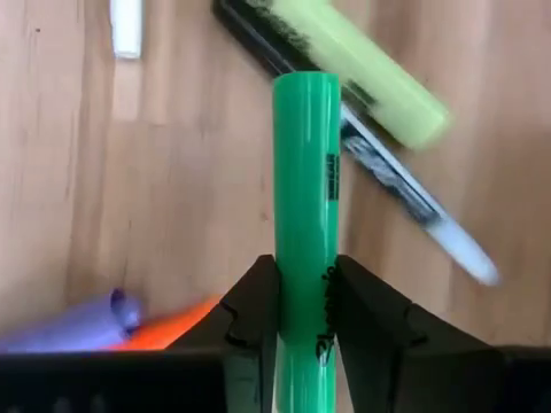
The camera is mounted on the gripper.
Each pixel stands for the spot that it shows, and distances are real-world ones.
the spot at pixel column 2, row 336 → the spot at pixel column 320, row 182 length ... 12.2 centimeters
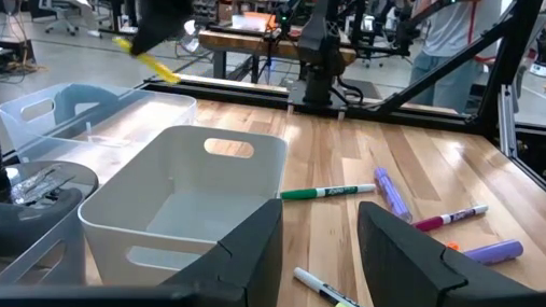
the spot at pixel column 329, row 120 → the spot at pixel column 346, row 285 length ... 45.4 centimeters
